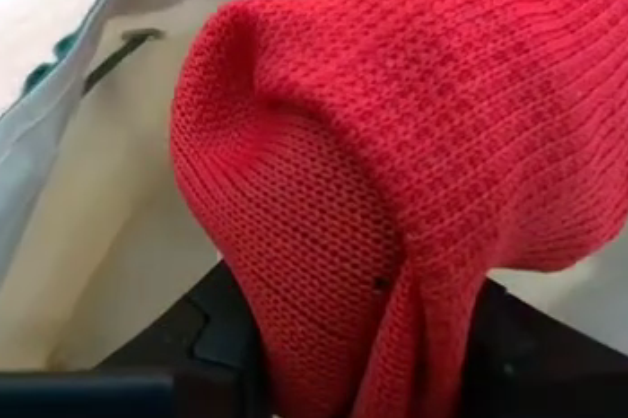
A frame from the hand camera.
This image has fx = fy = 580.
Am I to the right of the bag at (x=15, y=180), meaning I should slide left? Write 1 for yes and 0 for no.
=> 1
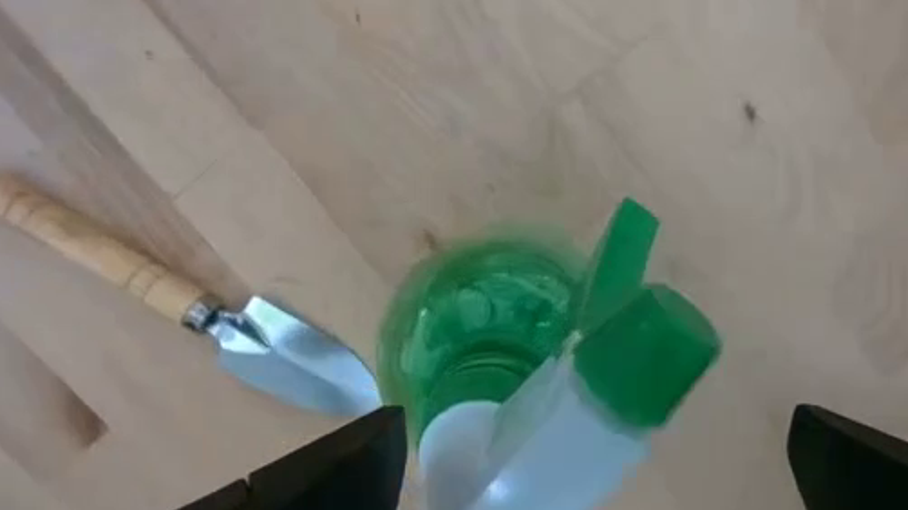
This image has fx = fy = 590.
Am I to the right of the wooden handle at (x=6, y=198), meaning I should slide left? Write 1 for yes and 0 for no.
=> 1
